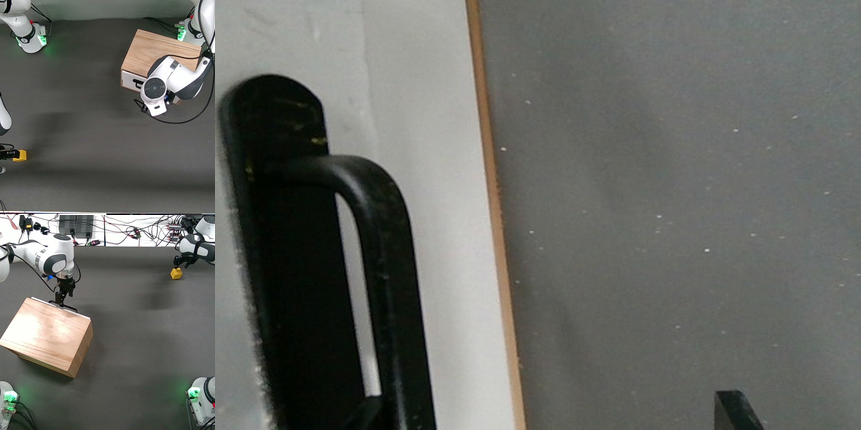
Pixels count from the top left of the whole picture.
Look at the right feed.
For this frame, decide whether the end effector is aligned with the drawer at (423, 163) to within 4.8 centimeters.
no
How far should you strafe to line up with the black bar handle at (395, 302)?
About 3.7 centimeters left.
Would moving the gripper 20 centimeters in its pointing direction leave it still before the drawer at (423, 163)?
no
